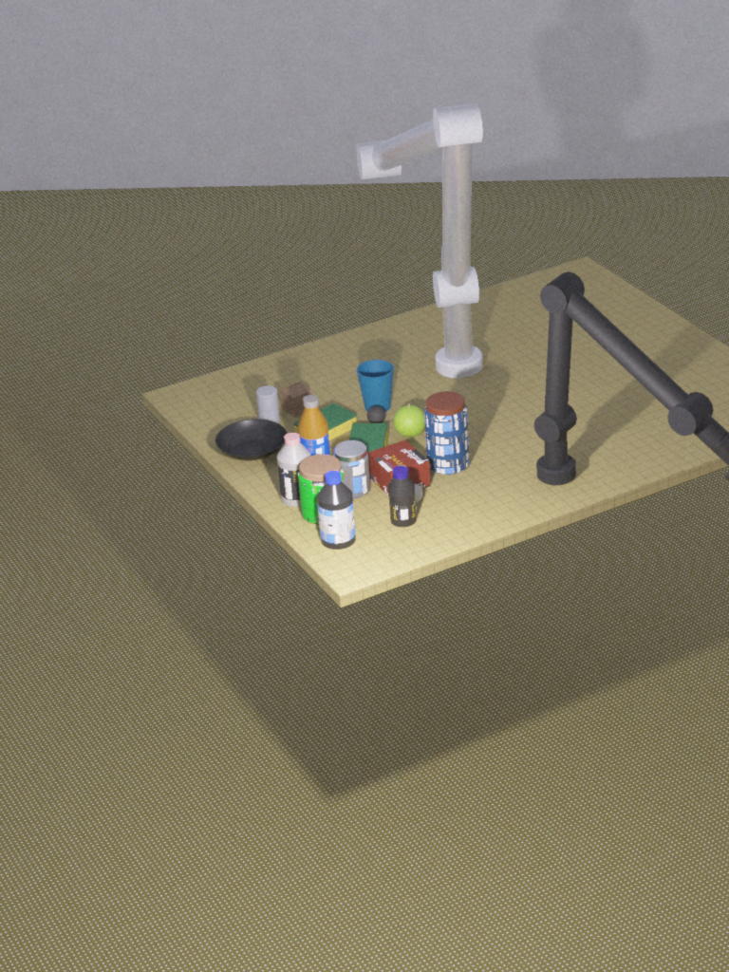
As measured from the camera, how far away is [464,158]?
426.4cm

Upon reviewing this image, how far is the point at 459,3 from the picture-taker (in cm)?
726.2

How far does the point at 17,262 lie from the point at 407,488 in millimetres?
3532

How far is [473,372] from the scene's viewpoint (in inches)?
181.24

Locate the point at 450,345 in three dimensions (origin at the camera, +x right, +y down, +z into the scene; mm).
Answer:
(187, -306, 4590)

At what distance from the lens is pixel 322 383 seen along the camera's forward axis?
4.63m

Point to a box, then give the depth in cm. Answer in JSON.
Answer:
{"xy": [398, 457], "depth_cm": 421.7}

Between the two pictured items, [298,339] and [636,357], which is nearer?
[636,357]

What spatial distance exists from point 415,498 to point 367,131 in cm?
367.9

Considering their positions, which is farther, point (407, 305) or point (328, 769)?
point (407, 305)

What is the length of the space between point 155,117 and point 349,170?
0.73 meters

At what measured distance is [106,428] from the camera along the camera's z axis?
20.526 ft

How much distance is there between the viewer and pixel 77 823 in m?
4.75

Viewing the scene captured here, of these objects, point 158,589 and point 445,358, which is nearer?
point 445,358

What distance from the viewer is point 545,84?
7.39 m

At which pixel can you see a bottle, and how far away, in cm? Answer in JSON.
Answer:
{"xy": [336, 513], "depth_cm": 401.8}

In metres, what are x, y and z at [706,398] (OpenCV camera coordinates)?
(0.632, -0.162, 3.886)

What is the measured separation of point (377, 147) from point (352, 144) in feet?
10.15

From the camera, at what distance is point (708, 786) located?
185.88 inches
